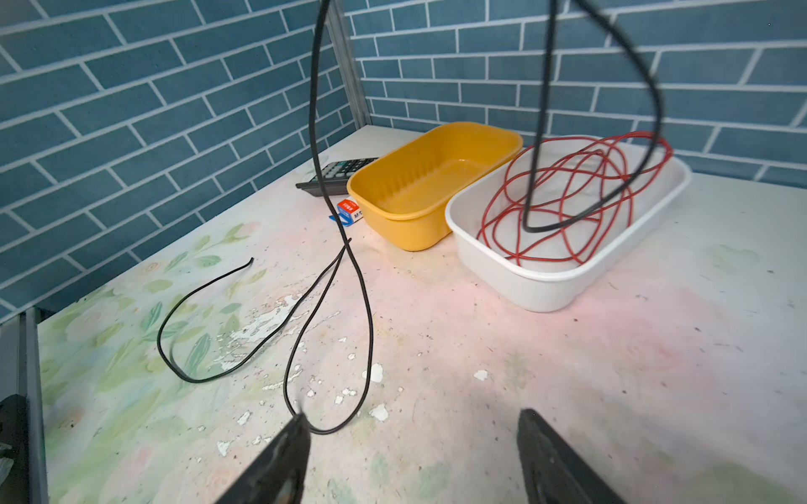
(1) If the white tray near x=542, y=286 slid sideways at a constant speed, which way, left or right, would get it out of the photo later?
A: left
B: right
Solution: A
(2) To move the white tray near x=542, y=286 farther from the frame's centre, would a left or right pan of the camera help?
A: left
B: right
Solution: A
